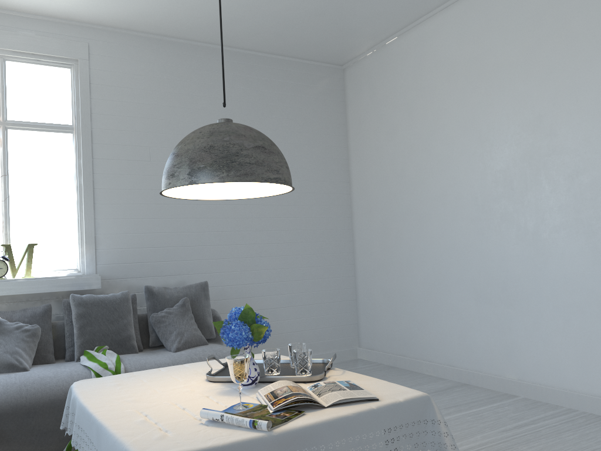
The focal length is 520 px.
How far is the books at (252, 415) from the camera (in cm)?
185.9
